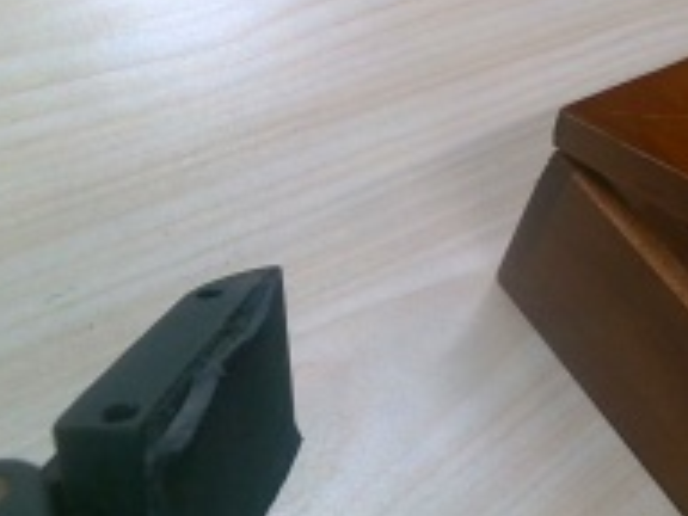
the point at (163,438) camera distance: 0.069m.
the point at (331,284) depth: 0.199m.
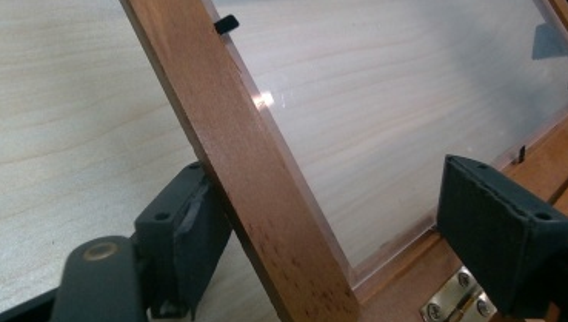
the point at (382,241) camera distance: 0.152m.
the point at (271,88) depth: 0.165m.
